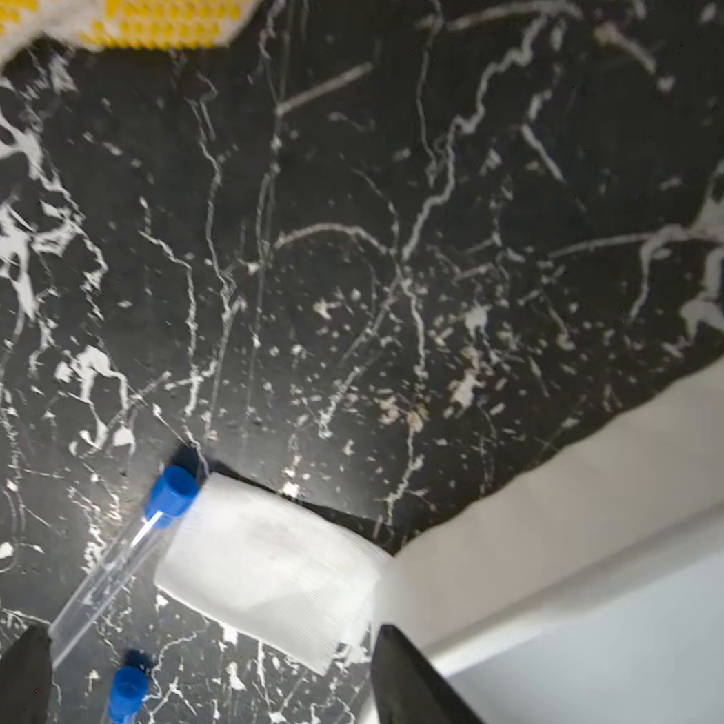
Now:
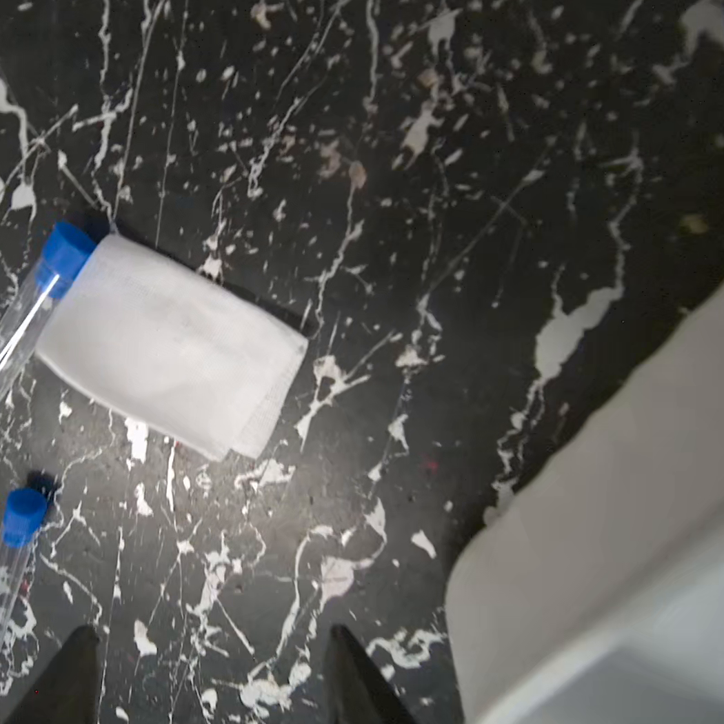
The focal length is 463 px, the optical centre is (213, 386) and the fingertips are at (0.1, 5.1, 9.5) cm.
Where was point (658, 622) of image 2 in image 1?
out of view
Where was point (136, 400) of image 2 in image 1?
[239, 611]
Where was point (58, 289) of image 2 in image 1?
[162, 519]
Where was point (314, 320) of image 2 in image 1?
[385, 532]
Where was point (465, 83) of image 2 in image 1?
[501, 356]
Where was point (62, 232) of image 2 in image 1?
[168, 477]
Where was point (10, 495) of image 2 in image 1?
[114, 676]
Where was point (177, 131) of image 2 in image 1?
[255, 390]
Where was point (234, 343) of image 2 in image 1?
[325, 559]
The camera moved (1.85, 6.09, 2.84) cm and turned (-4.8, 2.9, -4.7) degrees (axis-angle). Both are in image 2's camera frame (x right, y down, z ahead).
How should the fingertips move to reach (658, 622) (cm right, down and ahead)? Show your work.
Match in image 1: out of view, so can't triangulate
Depth by eye ≈ 14.8 cm
Right of the camera ≈ 14.3 cm
Down from the camera ≈ 7.1 cm
Offset = (right, down, depth) − fingertips = (14.3, 7.1, 14.8) − (0.1, 5.1, 9.5) = (14.2, 2.0, 5.3) cm
Would the fingertips close on that exact spot? no
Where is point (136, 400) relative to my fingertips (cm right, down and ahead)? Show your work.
Match in image 1: (239, 611)
Lens distortion: small, but non-square pixels can throw off triangulation
Depth by eye ≈ 16.8 cm
Right of the camera = (x − centre x) × depth ÷ focal length = (136 − 213) × 16.8 ÷ 463 = -2.8 cm
Down from the camera = (y − centre y) × depth ÷ focal length = (400 − 386) × 16.8 ÷ 463 = 0.5 cm
Offset = (right, down, depth) − fingertips = (-2.8, 0.5, 16.8) − (0.1, 5.1, 9.5) = (-2.9, -4.6, 7.3) cm
Would the fingertips close on that exact spot? no
